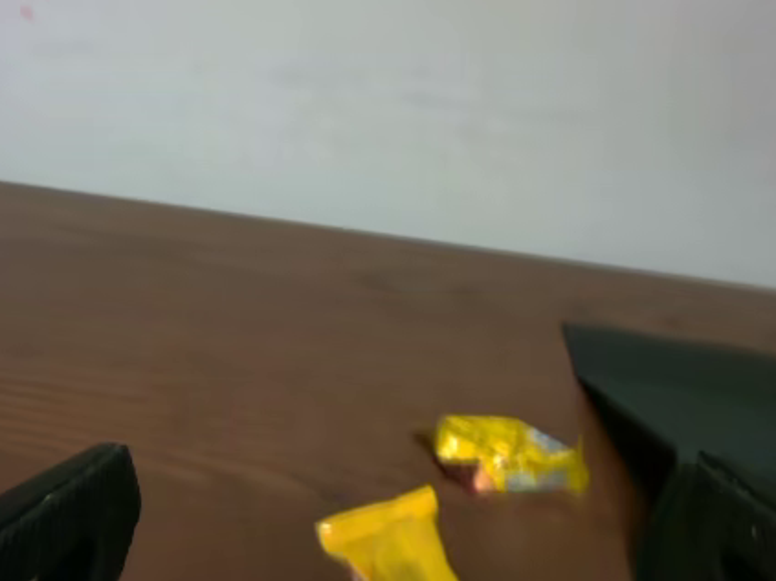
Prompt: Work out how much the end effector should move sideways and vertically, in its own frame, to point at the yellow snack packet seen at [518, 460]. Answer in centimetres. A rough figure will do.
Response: 7cm right, 18cm down

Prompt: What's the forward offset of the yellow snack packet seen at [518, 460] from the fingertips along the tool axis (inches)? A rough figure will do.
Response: 8in

